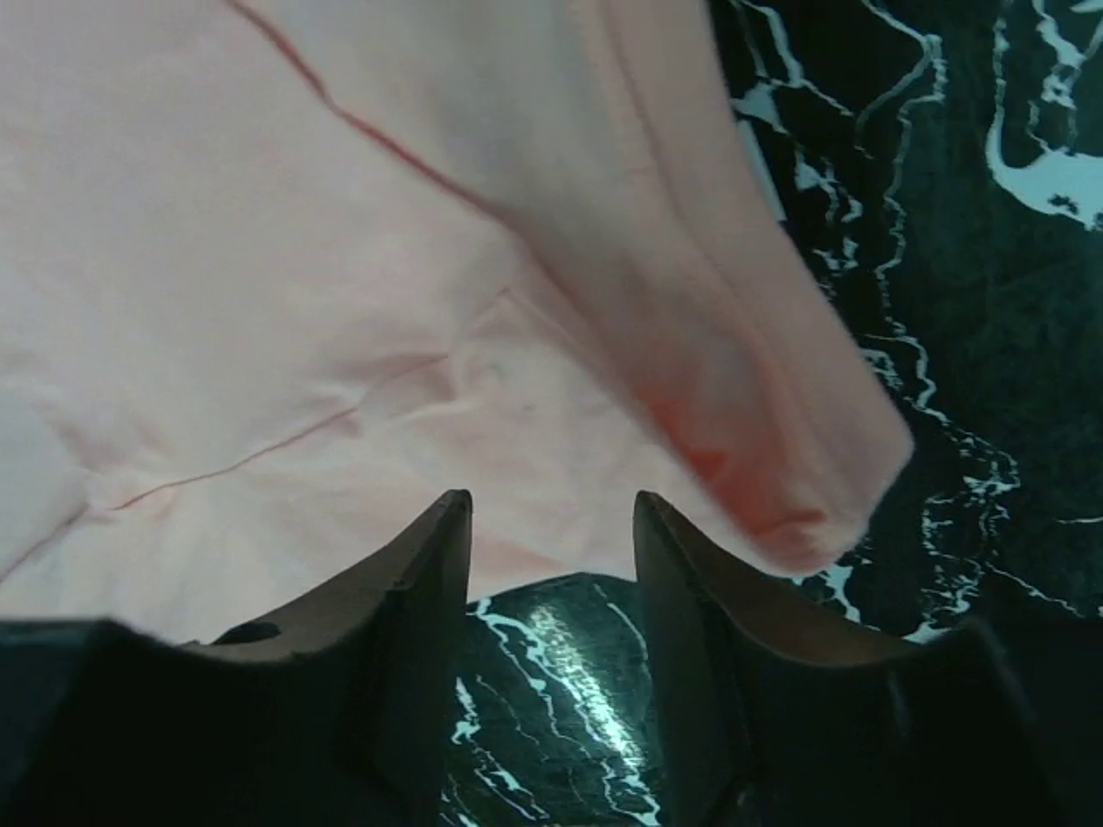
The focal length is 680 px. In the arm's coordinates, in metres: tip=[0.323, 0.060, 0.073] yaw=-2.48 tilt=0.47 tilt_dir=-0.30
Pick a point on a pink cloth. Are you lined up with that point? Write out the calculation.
Pink cloth: at (347, 259)
Where the gripper would land: (593, 424)
Gap right in the image ≈ -0.079 m
Gap up in the image ≈ 0.036 m
Image right, in the arm's axes = (cos(yaw), sin(yaw)) = (cos(-2.48), sin(-2.48)) = (-0.789, -0.614)
Image up, in the arm's axes = (-sin(yaw), cos(yaw)) = (0.614, -0.789)
Move = gap right · image right + gap up · image up = -0.079 · (-0.789, -0.614) + 0.036 · (0.614, -0.789) = (0.084, 0.020) m
New position = tip + move = (0.323, 0.060) + (0.084, 0.020) = (0.407, 0.080) m
Length of the move = √(0.084² + 0.020²) = 0.086 m
Lined up (within 0.02 m)? 0.086 ≥ 0.02, so no
